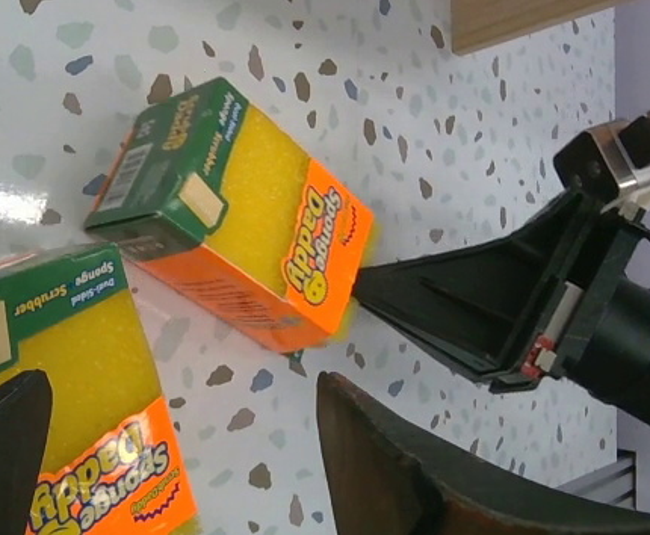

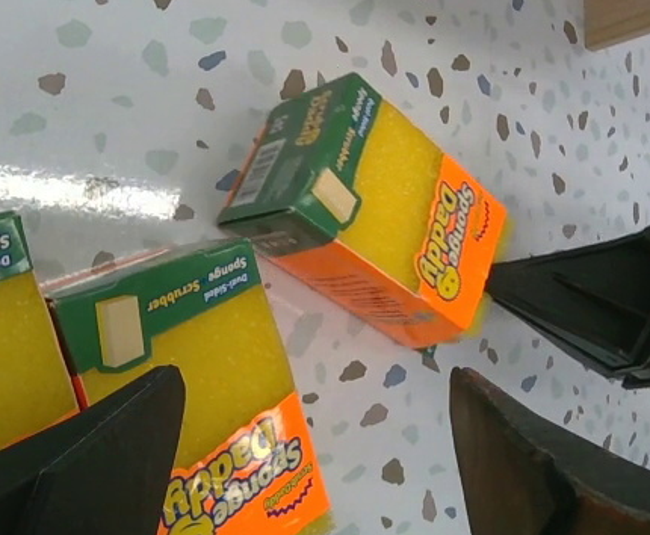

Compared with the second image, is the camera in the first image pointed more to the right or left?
Right.
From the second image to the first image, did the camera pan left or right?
Right.
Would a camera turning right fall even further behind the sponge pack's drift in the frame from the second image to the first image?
Yes.
